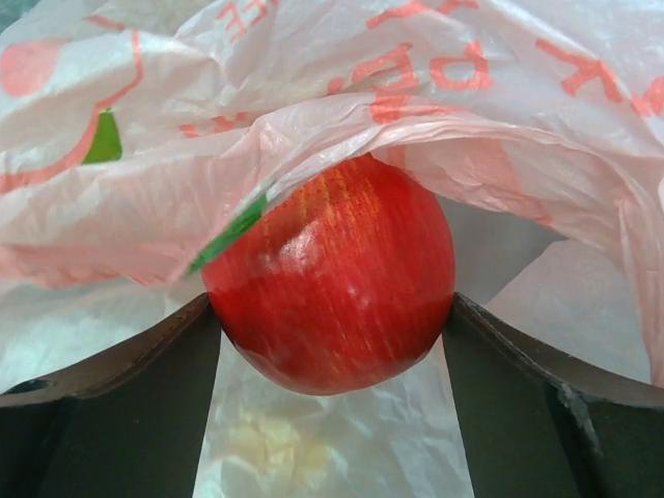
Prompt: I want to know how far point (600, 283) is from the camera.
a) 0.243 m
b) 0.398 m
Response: a

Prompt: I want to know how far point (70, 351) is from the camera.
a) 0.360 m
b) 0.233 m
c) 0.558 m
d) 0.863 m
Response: b

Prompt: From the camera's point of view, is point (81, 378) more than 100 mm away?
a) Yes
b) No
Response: b

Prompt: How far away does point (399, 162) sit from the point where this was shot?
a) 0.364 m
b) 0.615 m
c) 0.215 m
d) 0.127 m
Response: d

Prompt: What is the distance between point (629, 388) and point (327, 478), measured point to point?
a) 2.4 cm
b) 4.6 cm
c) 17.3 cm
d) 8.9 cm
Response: c

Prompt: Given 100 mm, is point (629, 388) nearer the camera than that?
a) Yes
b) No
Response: a

